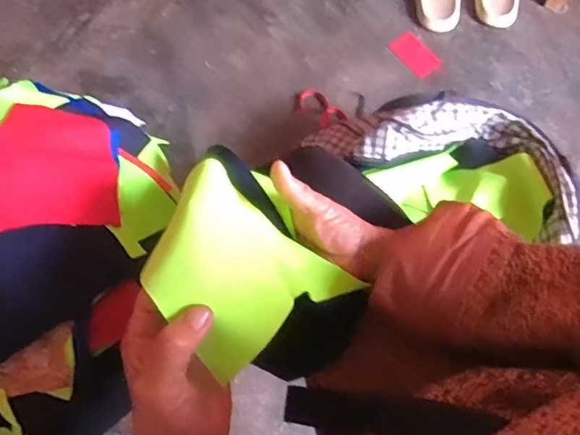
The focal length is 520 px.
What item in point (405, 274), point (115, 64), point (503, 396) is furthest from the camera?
point (115, 64)

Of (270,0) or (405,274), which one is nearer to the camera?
(405,274)

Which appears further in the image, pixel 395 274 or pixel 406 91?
pixel 406 91

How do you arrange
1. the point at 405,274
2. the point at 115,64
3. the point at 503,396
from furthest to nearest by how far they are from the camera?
the point at 115,64 → the point at 405,274 → the point at 503,396

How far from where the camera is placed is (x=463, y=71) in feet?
3.35

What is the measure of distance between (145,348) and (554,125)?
942 millimetres

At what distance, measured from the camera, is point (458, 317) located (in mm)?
374

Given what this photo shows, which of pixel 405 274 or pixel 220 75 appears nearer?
pixel 405 274

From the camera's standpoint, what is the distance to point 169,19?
3.507 ft

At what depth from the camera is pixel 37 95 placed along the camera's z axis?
1.613 ft

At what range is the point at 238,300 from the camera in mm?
327

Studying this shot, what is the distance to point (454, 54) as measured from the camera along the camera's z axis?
1.03 m

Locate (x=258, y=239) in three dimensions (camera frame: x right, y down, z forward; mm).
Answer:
(-23, 16, 385)

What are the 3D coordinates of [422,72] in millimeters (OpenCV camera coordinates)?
(266, -291, 1038)

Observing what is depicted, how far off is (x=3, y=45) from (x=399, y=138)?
82.3 cm

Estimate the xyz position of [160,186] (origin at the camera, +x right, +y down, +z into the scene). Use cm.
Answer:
(-11.5, -2.8, 46.2)

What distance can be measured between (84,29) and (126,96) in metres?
0.19

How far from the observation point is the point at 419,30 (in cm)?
105.5

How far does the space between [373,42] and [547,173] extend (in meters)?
0.48

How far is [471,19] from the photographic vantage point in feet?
3.46

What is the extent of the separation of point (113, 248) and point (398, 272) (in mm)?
225

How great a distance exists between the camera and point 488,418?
34.1 cm

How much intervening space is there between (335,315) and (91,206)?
239 millimetres
